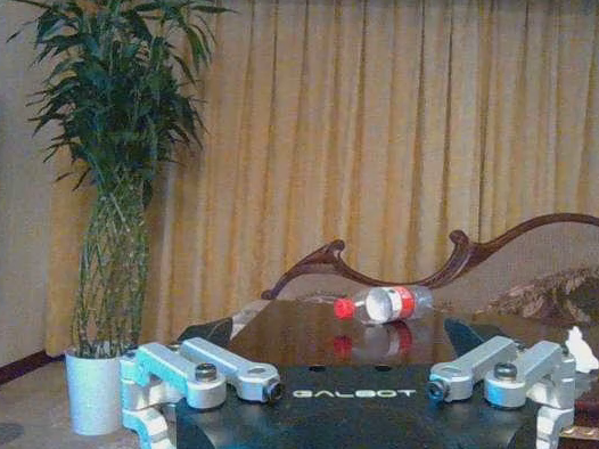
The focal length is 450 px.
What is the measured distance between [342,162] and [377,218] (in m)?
0.39

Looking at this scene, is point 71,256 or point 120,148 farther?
point 71,256

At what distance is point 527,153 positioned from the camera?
8.335 feet

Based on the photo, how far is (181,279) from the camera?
8.940 ft

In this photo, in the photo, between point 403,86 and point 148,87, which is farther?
point 403,86

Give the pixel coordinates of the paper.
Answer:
(580, 351)

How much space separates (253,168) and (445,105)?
1182 millimetres

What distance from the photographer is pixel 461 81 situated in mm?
2523

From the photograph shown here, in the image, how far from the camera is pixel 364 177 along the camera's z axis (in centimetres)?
261.5

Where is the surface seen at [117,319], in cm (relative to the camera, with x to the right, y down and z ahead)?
(-85.9, 45.1, 215.6)

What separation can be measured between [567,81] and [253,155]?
6.178ft

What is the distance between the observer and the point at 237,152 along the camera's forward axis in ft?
8.89

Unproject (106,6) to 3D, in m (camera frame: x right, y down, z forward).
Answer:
(-0.875, -0.991, 2.052)

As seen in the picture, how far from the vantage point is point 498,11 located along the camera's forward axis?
2560 mm

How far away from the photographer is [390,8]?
260.6 centimetres

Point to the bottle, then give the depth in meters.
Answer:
(384, 303), 0.773 meters

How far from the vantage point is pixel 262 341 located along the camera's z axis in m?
0.64

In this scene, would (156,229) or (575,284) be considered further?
(156,229)

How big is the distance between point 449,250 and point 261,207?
111.9 centimetres
